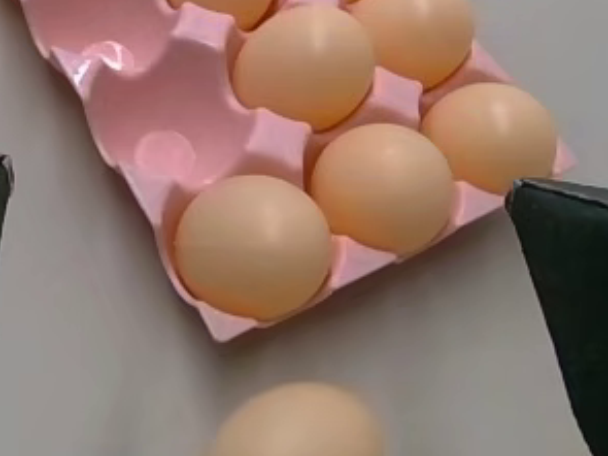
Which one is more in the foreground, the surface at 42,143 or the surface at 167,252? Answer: the surface at 167,252
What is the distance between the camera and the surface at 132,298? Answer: approx. 0.233 m
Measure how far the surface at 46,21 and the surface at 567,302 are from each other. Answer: approx. 0.205 m
